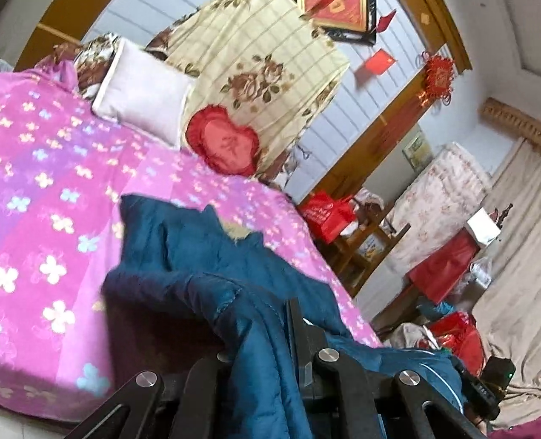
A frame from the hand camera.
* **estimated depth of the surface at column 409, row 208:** 6.2 ft
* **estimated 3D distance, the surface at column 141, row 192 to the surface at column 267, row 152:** 3.2 ft
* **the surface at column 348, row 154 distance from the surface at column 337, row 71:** 2.2 ft
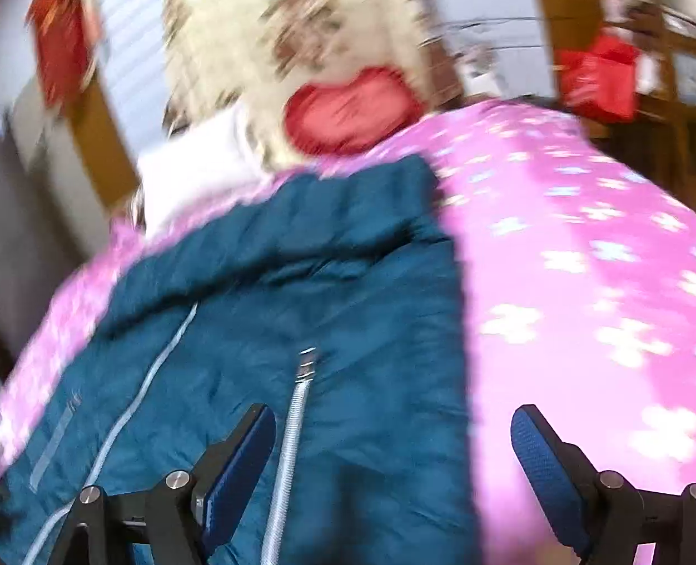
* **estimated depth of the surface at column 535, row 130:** 1.8 ft
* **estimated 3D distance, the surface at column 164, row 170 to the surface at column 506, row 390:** 3.7 ft
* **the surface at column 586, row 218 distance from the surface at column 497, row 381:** 0.8 ft
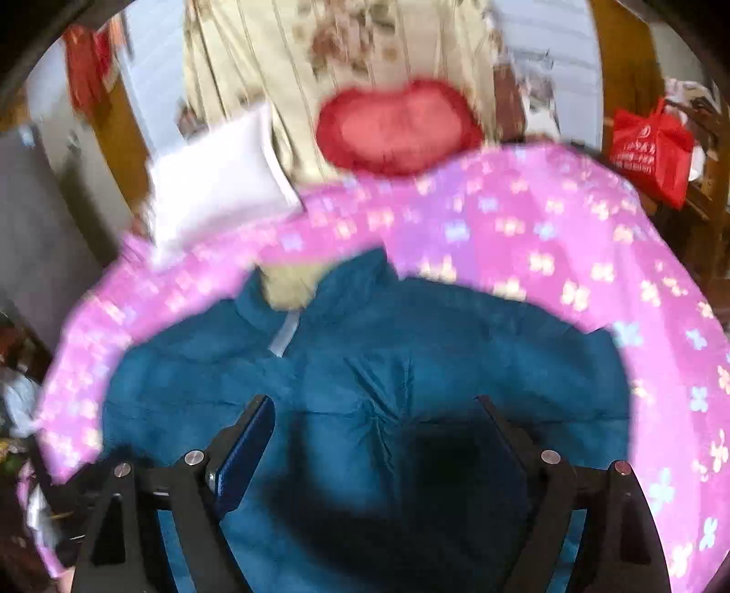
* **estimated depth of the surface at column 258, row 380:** 0.7 ft
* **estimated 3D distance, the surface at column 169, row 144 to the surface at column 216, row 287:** 3.2 ft
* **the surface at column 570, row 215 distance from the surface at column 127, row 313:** 2.8 ft
